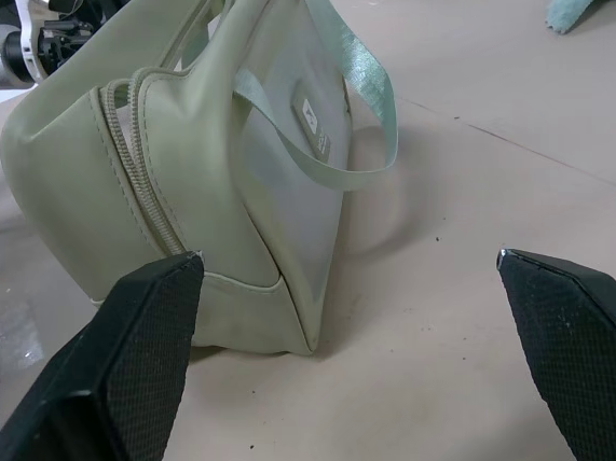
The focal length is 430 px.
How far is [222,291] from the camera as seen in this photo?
0.594 ft

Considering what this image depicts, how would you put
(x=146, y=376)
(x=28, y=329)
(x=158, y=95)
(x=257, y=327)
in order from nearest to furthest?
1. (x=146, y=376)
2. (x=158, y=95)
3. (x=257, y=327)
4. (x=28, y=329)

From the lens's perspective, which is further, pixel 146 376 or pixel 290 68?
pixel 290 68

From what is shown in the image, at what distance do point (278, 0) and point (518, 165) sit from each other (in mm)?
180

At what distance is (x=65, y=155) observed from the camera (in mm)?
153

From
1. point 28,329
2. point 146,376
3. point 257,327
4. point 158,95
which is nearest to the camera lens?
point 146,376

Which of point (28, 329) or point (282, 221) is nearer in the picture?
point (282, 221)

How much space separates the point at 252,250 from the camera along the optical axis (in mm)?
166

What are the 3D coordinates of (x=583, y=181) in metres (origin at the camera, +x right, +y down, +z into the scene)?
(0.163, -0.029, 0.247)

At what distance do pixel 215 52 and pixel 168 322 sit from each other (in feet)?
0.363

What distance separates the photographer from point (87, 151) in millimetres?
151

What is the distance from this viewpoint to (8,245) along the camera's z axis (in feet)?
1.220

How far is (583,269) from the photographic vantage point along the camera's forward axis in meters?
0.077

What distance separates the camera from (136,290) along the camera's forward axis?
2.92 inches

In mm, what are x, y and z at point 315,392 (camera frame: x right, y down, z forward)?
(4, 74, 196)

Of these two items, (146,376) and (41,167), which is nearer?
(146,376)

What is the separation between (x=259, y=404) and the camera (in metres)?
0.199

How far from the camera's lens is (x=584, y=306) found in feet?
0.231

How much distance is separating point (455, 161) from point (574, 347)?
0.234 metres

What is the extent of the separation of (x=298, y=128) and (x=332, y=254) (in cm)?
7.3

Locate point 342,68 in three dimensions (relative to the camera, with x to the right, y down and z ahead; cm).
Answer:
(2.2, -10.4, 27.0)

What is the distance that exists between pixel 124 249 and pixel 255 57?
0.303 ft

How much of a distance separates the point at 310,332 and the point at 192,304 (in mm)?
111
